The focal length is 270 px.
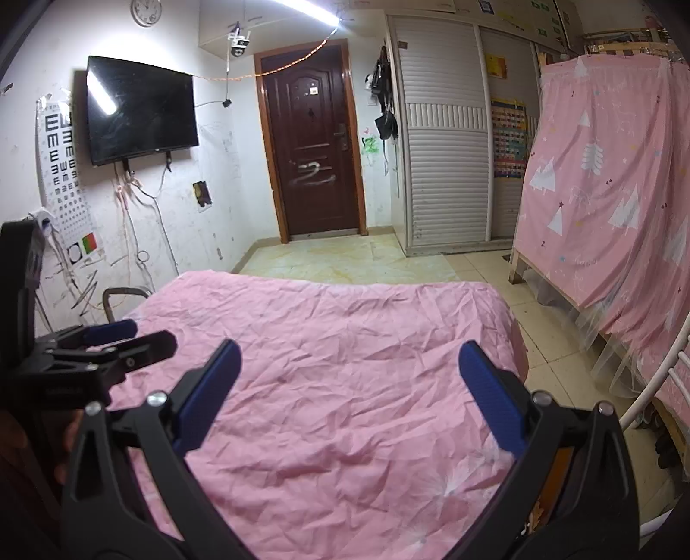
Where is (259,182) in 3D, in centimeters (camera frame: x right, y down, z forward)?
(-90.9, -90.4, 248.2)

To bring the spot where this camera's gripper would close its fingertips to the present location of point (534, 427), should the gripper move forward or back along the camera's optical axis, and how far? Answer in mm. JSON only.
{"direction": "back", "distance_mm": 75}

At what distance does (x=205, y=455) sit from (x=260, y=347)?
0.482 feet

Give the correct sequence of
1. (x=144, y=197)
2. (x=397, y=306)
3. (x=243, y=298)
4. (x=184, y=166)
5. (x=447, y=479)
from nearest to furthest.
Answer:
(x=447, y=479) < (x=397, y=306) < (x=243, y=298) < (x=144, y=197) < (x=184, y=166)

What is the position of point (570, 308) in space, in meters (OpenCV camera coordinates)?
(1.178, 0.196, 1.043)

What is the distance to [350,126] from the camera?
7.351ft

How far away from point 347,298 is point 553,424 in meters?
0.31

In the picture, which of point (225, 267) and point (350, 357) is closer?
point (350, 357)

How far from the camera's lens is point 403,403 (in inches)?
7.99

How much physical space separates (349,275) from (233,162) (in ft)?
5.17

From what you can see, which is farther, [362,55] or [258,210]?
[258,210]

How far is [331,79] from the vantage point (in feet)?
6.74

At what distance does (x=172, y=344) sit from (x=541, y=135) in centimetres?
186.5

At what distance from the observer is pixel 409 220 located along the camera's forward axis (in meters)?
2.04

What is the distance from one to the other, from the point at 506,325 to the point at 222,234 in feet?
7.12

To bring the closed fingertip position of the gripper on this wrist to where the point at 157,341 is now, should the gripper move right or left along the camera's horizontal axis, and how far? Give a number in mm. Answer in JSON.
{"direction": "left", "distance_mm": 121}

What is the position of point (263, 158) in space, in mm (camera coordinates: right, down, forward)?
(-847, -1128, 2371)

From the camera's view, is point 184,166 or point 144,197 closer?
point 144,197

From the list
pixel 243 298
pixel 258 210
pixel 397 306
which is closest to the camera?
pixel 397 306

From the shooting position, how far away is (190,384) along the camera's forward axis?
7.1 cm

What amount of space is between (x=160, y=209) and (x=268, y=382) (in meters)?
1.48

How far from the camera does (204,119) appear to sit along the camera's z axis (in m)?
1.63

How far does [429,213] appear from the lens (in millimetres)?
2015

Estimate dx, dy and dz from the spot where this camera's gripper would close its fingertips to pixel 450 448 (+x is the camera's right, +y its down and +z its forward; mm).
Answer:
(71, 88, 18)

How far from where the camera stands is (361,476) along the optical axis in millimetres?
146

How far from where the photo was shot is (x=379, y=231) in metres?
2.73

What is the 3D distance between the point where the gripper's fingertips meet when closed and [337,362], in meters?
0.14
